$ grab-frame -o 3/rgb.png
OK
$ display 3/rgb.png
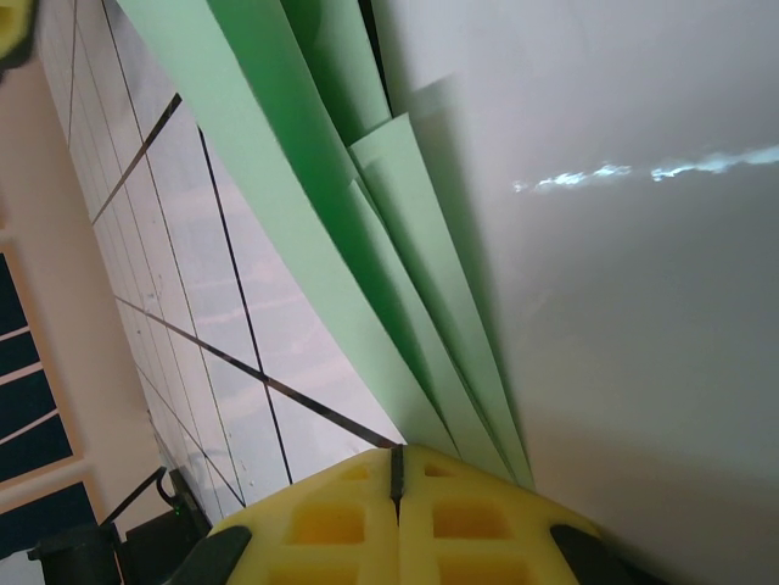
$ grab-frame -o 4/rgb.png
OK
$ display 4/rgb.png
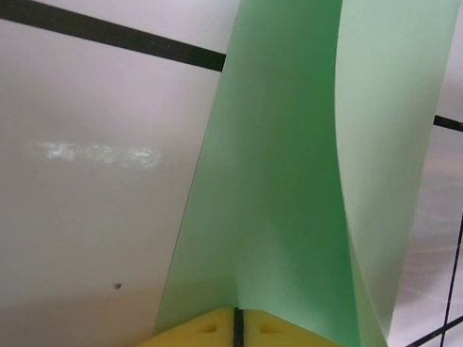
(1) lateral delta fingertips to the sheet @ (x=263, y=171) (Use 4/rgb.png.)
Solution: Best guess: 0.6 centimeters to the right.
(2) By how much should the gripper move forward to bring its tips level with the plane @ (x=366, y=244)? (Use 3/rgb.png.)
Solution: Approximately 0.7 centimeters.
